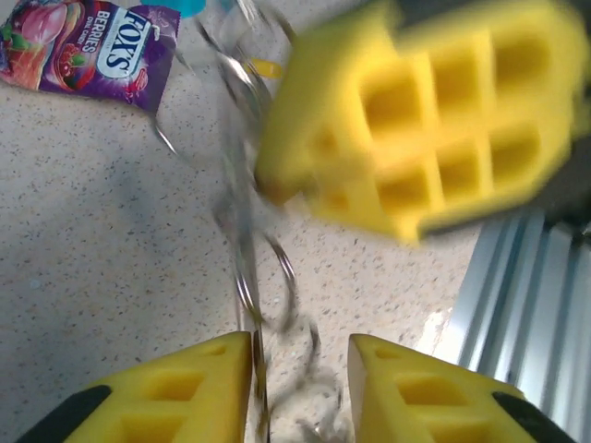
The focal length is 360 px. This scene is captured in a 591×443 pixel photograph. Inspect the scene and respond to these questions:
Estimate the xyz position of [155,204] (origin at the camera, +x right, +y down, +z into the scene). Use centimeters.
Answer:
(-11.7, -1.4, 29.9)

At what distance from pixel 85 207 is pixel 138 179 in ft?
0.15

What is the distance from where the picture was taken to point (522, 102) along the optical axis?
2.63 inches

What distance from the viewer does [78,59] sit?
32.1 cm

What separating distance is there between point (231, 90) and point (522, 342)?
0.35 metres

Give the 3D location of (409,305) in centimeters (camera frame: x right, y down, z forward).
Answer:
(9.3, 6.9, 29.1)

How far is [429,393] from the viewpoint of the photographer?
0.235 feet

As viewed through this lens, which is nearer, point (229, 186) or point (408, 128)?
point (408, 128)

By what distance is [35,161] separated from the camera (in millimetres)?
300

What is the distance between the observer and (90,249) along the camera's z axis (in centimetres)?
27.3

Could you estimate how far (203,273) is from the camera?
278 millimetres

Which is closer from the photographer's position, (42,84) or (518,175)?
(518,175)

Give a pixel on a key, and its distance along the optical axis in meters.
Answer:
(266, 67), 0.392 meters

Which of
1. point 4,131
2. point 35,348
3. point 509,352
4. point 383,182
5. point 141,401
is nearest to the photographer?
point 141,401

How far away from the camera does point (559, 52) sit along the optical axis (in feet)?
0.21

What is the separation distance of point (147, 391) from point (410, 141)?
0.07m

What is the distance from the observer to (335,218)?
3.02 inches
